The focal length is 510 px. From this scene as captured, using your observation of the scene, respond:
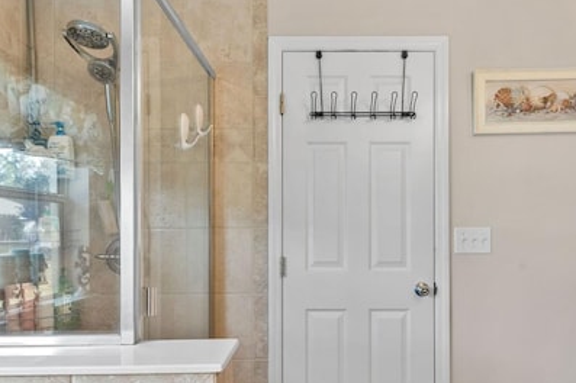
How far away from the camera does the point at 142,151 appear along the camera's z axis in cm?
141

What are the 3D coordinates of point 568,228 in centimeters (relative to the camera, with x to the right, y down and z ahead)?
(136, 18, 243)

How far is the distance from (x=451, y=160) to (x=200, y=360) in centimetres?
180

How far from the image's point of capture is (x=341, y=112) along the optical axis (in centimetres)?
251

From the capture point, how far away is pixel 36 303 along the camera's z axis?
4.41 ft

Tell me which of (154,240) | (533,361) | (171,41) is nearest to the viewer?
(154,240)

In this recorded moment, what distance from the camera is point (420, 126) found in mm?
2493

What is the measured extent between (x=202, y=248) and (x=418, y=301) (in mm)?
1061

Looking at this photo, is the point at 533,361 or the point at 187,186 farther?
the point at 533,361

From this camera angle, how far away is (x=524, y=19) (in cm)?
250

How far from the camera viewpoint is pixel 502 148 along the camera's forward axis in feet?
8.09

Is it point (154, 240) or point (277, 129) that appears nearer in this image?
point (154, 240)

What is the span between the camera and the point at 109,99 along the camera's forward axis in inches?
55.4

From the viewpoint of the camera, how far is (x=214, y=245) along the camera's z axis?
2.48 m

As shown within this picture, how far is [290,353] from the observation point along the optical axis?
243 centimetres

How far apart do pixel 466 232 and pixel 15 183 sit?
191 cm

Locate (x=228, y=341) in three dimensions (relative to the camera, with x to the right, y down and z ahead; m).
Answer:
(-0.14, 0.36, 1.22)

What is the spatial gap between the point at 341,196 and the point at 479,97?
81 centimetres

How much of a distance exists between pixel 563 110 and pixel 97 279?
2.22 meters

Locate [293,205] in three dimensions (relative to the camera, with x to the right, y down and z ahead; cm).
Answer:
(3, 7, 249)

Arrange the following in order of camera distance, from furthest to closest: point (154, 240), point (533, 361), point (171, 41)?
point (533, 361), point (171, 41), point (154, 240)

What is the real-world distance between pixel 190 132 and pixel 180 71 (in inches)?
9.5

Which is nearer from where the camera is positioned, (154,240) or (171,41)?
(154,240)
